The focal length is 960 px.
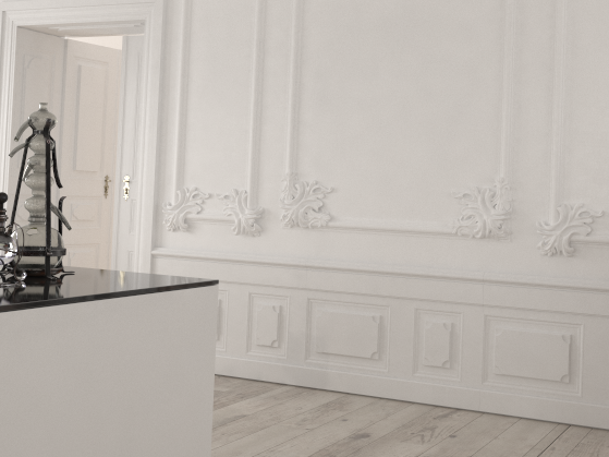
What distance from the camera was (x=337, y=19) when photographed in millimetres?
6085

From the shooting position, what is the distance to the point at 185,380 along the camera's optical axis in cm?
364

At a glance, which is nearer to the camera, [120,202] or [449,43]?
[449,43]

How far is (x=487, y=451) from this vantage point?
4.84m

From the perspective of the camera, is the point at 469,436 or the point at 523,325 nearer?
the point at 469,436

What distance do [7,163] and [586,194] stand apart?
4.34 metres

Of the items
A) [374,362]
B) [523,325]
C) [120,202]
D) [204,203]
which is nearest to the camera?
[523,325]

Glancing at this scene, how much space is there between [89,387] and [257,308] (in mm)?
3239

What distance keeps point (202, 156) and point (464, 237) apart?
1.93 metres

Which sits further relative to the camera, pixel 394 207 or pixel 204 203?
pixel 204 203

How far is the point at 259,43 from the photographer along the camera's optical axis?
6.33 meters

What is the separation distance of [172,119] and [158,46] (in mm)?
521

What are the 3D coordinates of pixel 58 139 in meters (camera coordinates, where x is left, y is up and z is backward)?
(2.01, 0.73, -7.88)

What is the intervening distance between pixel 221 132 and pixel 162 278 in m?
2.87

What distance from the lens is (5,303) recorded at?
9.26ft

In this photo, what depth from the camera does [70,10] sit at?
7.06m

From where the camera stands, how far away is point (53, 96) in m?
7.80

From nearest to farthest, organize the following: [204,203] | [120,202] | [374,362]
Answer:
[374,362] → [204,203] → [120,202]

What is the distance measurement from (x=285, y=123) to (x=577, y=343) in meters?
2.28

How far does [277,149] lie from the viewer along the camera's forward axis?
630 centimetres

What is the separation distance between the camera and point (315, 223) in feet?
20.2

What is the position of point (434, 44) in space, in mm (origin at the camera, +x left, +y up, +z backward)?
(-791, 1122, -5788)

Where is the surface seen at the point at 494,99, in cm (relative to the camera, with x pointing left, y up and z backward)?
(-112, 76, -562)
